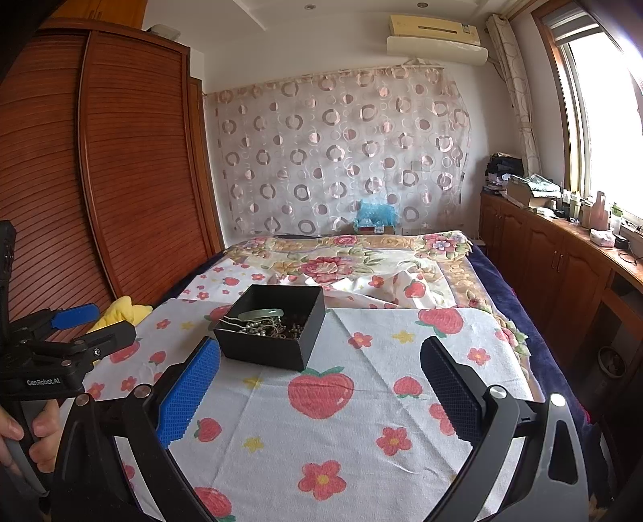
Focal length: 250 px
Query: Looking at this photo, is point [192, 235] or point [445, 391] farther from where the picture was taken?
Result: point [192, 235]
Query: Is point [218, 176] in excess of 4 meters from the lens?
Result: no
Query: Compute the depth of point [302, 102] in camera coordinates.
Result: 1.76 meters
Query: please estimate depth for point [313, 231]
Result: 2.26 meters
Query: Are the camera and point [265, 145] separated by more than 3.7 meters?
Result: no
